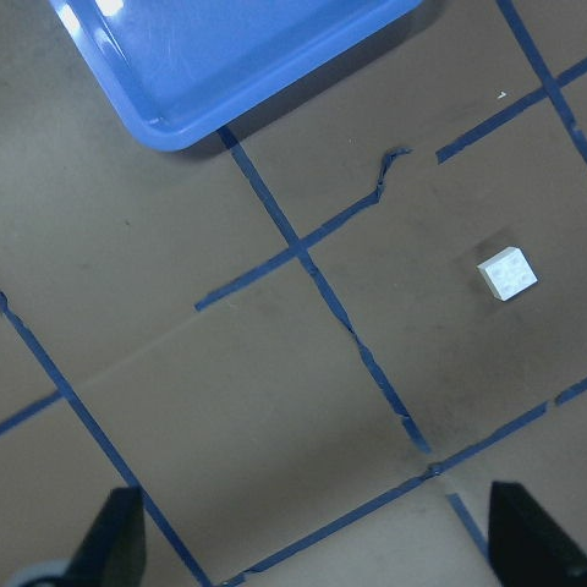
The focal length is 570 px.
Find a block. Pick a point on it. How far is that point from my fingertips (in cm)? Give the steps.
Where the fingertips would meet: pixel (313, 498), depth ≈ 16.0 cm
Block: pixel (506, 272), depth ≈ 46.1 cm
Forward = object depth - fingertip depth = 46.1 - 16.0 = 30.1 cm
Right of the fingertips ≈ 17.9 cm
Down from the fingertips ≈ -7.5 cm
Straight-line distance = sqrt(forward^2 + right^2 + down^2) = sqrt(30.1^2 + 17.9^2 + (-7.5)^2) = 35.8 cm
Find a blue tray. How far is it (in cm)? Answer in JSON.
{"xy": [180, 66], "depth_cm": 45.5}
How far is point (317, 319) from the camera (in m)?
0.491
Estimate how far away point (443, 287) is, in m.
0.484
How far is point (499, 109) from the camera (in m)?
0.458
